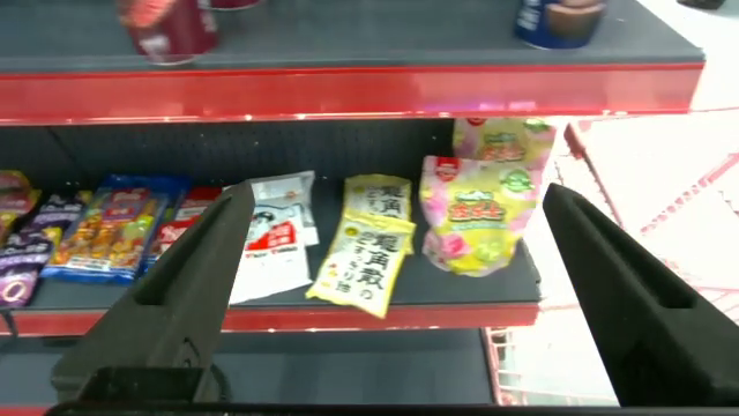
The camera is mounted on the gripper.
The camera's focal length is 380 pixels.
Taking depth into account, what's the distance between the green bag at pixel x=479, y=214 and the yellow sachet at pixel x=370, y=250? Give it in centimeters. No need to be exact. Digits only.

19

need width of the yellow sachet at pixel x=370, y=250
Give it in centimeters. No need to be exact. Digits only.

12

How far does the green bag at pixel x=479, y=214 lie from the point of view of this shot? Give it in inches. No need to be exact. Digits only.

23

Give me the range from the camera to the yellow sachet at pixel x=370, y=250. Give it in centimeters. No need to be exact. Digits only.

66

